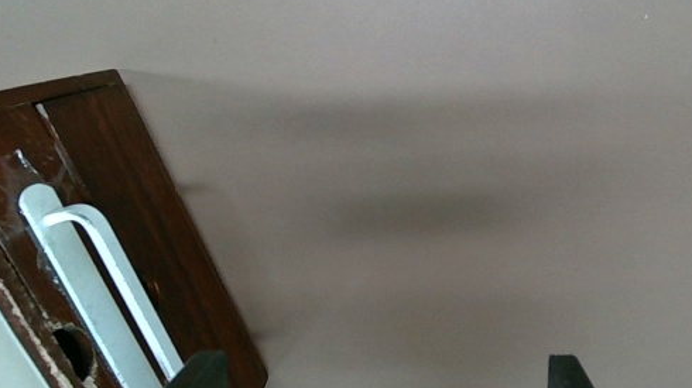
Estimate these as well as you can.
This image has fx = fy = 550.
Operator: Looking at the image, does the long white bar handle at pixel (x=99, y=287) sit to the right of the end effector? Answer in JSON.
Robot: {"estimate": false}
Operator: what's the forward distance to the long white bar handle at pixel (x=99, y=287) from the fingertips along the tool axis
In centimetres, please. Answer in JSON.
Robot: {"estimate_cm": 21.7}
